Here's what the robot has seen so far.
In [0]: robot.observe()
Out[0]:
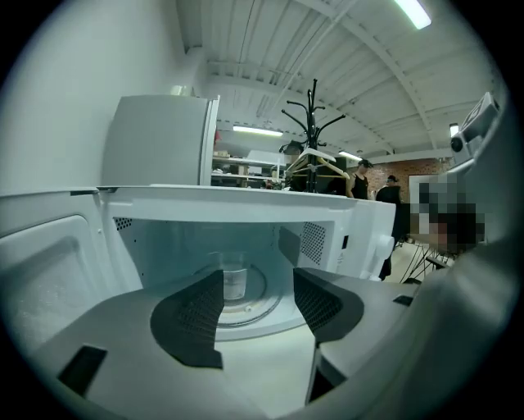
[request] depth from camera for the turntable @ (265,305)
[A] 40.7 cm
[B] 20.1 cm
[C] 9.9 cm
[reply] B
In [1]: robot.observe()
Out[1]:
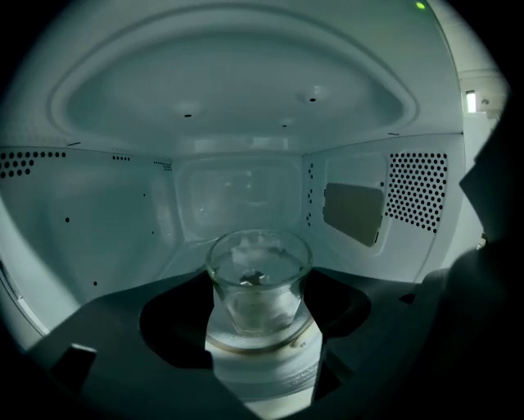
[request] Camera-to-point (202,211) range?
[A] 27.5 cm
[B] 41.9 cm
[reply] A
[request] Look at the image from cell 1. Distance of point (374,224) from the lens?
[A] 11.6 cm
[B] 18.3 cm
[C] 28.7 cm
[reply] A
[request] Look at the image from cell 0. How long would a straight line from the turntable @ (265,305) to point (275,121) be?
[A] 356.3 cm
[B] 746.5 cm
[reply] A
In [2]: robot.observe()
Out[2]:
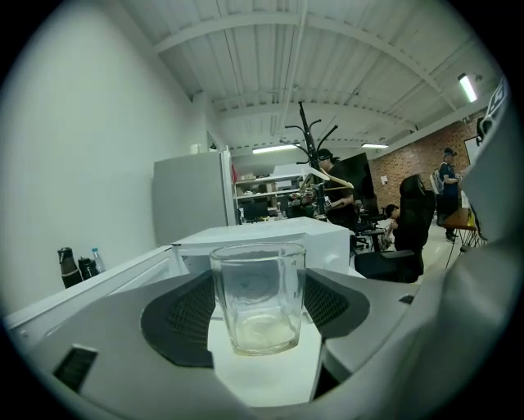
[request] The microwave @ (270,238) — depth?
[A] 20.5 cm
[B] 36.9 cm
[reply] A
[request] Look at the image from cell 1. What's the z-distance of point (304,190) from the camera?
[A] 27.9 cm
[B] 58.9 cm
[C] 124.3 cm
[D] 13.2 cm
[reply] A
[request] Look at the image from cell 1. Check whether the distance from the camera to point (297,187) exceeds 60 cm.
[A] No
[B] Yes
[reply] A
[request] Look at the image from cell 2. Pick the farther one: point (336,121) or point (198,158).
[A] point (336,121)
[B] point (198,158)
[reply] A
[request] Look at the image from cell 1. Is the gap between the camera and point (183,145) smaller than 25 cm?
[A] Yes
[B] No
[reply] A
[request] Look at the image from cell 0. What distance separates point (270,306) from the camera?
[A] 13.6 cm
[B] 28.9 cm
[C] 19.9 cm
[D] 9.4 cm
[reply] C
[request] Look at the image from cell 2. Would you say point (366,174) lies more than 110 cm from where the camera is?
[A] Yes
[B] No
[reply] A
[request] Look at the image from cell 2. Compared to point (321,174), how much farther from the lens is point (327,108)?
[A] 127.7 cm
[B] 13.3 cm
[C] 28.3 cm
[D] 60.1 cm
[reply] A
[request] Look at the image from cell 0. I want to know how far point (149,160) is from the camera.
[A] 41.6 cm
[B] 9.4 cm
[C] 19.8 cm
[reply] A
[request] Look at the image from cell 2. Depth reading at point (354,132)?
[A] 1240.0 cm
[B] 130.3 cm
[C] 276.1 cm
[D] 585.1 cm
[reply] C
